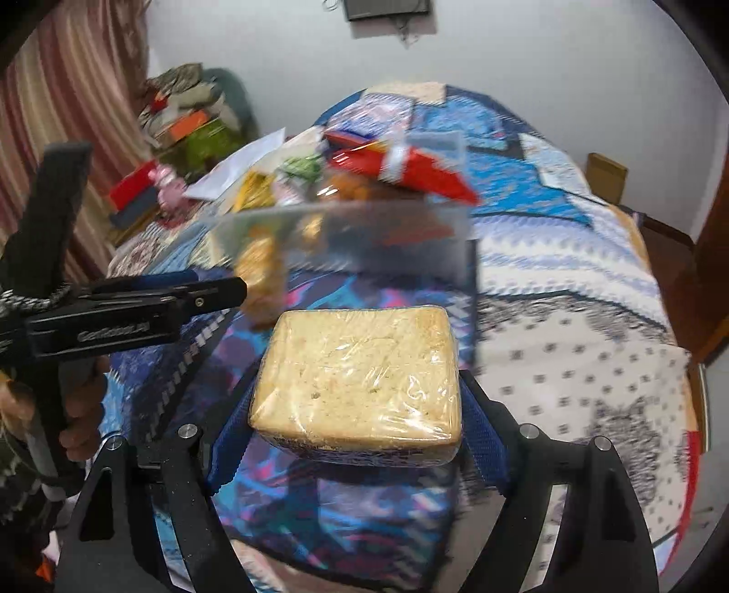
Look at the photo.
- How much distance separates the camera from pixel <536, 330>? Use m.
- 0.161 m
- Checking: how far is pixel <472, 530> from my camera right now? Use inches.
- 3.9 in
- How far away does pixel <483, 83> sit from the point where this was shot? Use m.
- 0.939 m
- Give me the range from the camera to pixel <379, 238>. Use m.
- 0.213 m
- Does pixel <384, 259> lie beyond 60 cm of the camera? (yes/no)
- no
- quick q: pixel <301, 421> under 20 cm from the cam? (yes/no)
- yes
